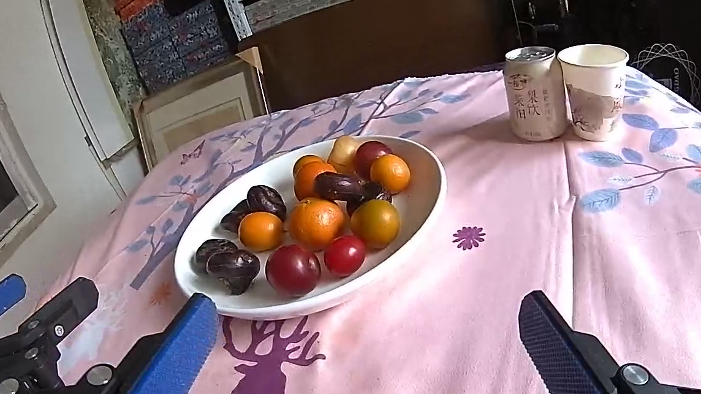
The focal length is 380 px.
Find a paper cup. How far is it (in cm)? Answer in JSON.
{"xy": [593, 69], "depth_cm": 28.1}
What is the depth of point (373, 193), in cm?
31.3
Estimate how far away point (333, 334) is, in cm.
24.0
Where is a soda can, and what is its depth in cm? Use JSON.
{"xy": [532, 71], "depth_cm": 32.7}
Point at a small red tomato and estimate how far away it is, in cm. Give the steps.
Pixel: (344, 254)
Endpoints: (329, 271), (360, 239)
Span in the image = sqrt((360 - 329)**2 + (271 - 239)**2) = 45 px
Actual span ~ 3.2 cm
Depth = focal length * actual span / span in the image = 380 * 3.2 / 45 = 27.0 cm
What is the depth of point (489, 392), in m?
0.173
